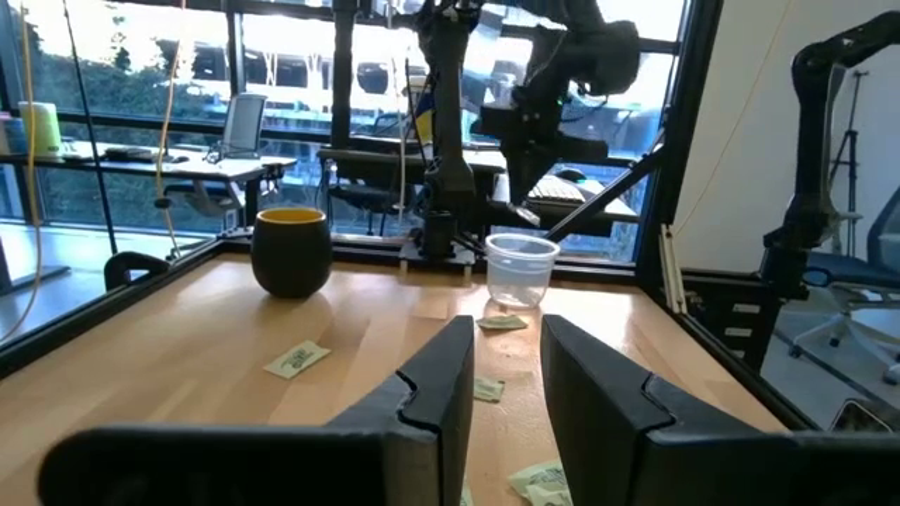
How wide is the cup located at [291, 236], so I know how far to open the claw (m)? Round it. Just the number.
Answer:
0.10
